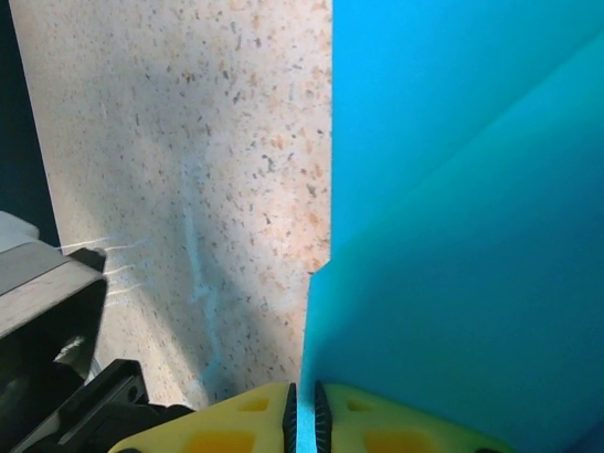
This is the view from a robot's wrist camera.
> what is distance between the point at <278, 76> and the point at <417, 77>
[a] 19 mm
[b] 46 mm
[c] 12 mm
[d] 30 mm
b
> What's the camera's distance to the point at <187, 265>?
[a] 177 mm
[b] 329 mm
a
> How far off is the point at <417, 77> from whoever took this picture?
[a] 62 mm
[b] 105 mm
a
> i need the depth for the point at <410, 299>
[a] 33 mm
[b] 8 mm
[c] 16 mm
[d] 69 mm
d
